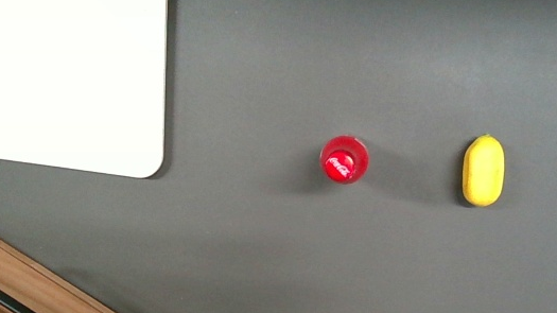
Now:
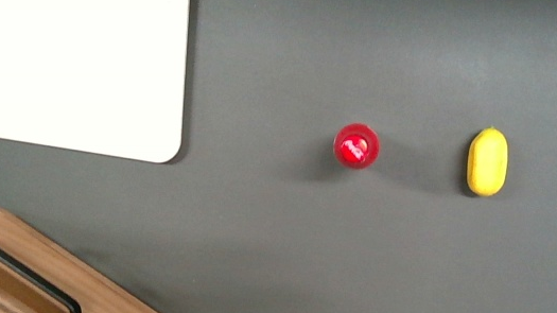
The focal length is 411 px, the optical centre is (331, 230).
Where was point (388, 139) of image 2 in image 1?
[379, 148]
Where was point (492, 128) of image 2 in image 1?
[488, 136]
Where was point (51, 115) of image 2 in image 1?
[27, 130]
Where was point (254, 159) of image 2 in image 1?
[239, 172]
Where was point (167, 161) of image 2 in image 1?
[149, 176]
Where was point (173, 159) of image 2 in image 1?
[156, 174]
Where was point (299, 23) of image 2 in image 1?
[283, 29]
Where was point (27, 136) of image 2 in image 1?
[2, 153]
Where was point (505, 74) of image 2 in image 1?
[500, 78]
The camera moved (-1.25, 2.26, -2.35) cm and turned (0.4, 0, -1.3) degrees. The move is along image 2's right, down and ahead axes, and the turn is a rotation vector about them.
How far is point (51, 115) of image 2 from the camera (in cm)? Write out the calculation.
In image 1: (27, 130)
Lens distortion: small
Corrected for the turn = (27, 130) rotated by (-0.4, 0, 1.3) degrees = (30, 126)
Shift in x = 30 - 51 = -21 px
Pixels from centre = 30 - 331 = -301 px
Depth = (focal length * move right - pixels from centre * move ahead) / shift = (411 * (-1.25) - (-301) * (-2.35)) / (-21) = (-513.75 - 707.35) / (-21) = -1221.1 / (-21) = 58.1 cm
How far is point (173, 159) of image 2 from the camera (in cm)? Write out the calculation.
In image 1: (156, 174)
Lens distortion: small
Corrected for the turn = (156, 174) rotated by (-0.4, 0, 1.3) degrees = (157, 173)
Shift in x = 157 - 173 = -16 px
Pixels from centre = 157 - 331 = -174 px
Depth = (focal length * move right - pixels from centre * move ahead) / shift = (411 * (-1.25) - (-174) * (-2.35)) / (-16) = (-513.75 - 408.9) / (-16) = -922.65 / (-16) = 57.7 cm
